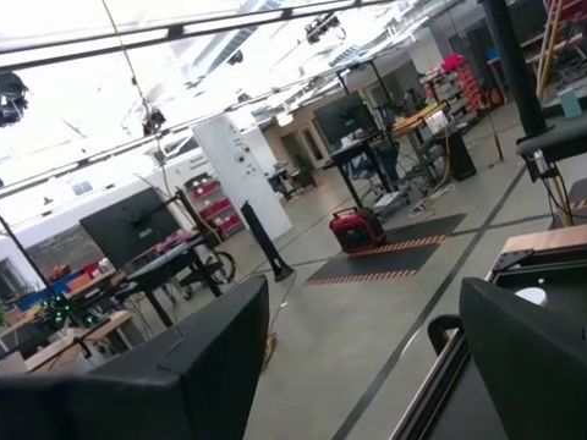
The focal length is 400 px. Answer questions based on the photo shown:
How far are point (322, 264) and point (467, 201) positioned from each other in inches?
63.85

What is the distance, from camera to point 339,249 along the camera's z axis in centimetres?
434.5

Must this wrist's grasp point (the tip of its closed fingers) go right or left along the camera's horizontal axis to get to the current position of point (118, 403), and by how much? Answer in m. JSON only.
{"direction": "left", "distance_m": 0.040}

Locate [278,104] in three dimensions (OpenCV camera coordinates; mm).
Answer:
(-198, -1603, 5552)

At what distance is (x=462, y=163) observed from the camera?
4.285 metres

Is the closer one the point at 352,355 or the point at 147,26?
the point at 352,355

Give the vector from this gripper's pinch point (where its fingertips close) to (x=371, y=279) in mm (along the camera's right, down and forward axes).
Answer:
(624, 469, 3108)

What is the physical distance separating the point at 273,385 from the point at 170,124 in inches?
156.83

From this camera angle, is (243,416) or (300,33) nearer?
(243,416)

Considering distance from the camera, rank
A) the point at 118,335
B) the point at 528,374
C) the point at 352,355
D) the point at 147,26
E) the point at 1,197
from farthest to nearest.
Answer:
the point at 1,197, the point at 147,26, the point at 118,335, the point at 352,355, the point at 528,374

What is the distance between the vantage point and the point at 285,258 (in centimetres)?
512.6

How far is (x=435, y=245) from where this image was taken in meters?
3.136

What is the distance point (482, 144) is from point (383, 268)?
2.466m

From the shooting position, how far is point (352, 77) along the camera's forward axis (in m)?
5.286

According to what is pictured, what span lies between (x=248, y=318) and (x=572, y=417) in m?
0.063

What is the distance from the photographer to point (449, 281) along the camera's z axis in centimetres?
249.7

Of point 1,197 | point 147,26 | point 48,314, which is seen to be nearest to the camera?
point 48,314

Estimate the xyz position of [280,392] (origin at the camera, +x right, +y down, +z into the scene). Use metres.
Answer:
(-0.074, 1.054, 2.411)

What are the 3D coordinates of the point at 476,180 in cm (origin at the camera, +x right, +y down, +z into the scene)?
(194.4, -42.3, 403.8)

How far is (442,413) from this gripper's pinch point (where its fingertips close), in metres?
0.466

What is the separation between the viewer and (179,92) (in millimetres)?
5354

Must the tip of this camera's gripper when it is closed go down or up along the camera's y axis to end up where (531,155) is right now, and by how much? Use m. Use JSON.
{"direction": "up", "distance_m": 0.172}

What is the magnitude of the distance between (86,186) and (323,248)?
3.063 metres

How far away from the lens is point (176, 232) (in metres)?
3.487

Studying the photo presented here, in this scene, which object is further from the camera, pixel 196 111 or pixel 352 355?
pixel 196 111

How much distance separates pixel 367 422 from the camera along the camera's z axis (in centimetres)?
177.0

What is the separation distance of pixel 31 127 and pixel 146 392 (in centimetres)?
561.8
